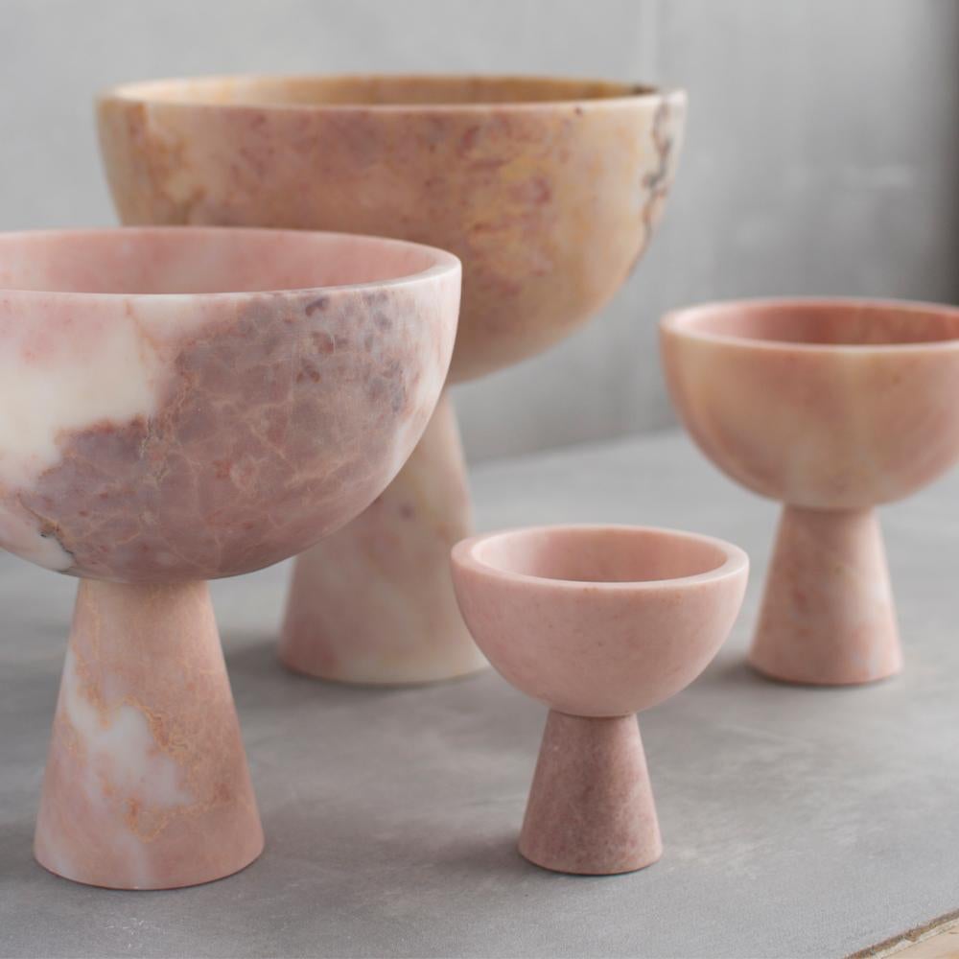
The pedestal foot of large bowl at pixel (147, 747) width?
6.6 cm
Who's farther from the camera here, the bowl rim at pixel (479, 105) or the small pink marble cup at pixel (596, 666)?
The bowl rim
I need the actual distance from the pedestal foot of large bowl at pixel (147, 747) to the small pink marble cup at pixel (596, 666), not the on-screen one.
15.9 cm
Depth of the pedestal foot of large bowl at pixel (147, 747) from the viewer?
88.9 cm
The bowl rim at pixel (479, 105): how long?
25.1 cm
